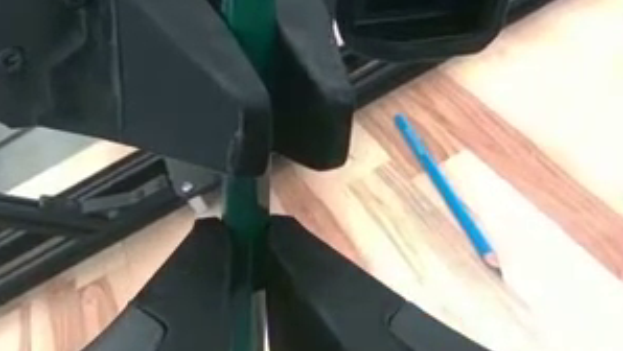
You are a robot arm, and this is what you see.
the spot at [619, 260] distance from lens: 0.397 metres
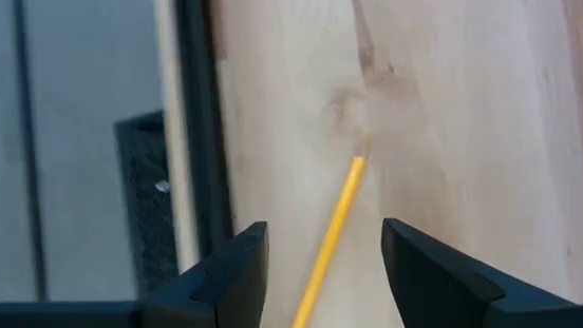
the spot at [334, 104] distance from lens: 0.212 metres
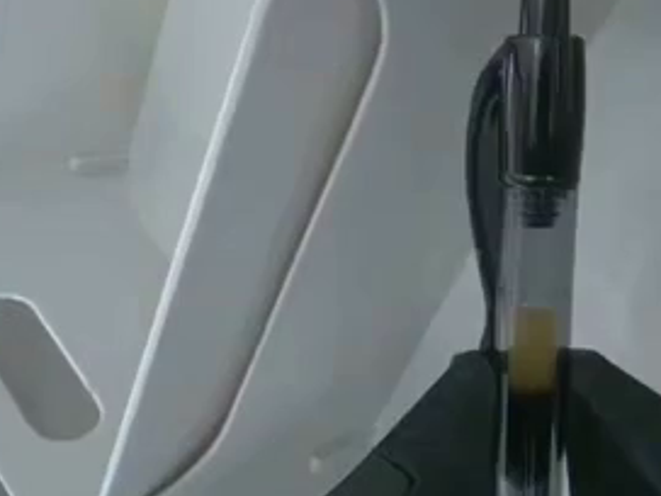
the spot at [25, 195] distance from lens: 0.286 metres
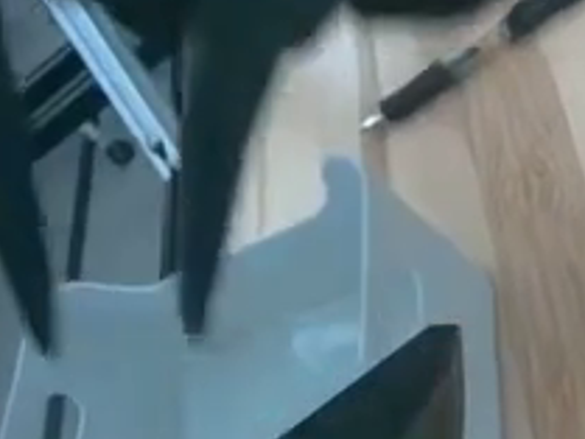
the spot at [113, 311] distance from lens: 0.436 metres
